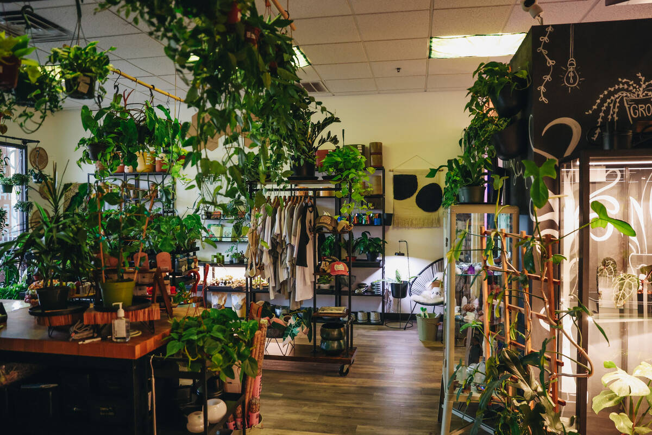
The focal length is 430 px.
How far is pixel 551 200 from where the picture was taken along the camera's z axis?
8.39 feet

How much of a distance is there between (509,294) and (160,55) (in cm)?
413

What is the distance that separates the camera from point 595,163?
230 cm

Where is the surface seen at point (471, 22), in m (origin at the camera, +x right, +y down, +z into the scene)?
(1.28, -1.72, 3.74)

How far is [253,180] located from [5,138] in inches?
185

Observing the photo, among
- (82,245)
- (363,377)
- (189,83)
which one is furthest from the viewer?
(363,377)

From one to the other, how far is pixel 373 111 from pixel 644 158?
436 cm

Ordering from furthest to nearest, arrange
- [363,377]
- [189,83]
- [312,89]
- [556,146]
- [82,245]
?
[312,89] → [363,377] → [556,146] → [82,245] → [189,83]

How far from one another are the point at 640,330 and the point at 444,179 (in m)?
3.91

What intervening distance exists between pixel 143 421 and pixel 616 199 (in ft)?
9.10

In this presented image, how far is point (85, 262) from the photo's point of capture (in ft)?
6.98

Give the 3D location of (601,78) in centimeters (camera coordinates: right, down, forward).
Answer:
(159, -80, 246)

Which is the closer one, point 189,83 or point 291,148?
point 189,83

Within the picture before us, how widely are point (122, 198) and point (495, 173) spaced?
2.51 meters

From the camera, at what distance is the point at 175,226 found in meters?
3.30

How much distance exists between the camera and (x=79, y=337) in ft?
6.88

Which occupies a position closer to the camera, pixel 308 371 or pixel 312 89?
pixel 308 371

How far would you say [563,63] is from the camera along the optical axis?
2.49 m

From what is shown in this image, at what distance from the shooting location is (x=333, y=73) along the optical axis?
520 centimetres

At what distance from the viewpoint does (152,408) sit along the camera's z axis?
2.15 m

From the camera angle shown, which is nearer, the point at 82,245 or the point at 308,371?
the point at 82,245

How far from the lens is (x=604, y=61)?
245 centimetres

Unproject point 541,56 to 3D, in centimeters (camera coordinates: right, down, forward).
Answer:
(127, -95, 250)
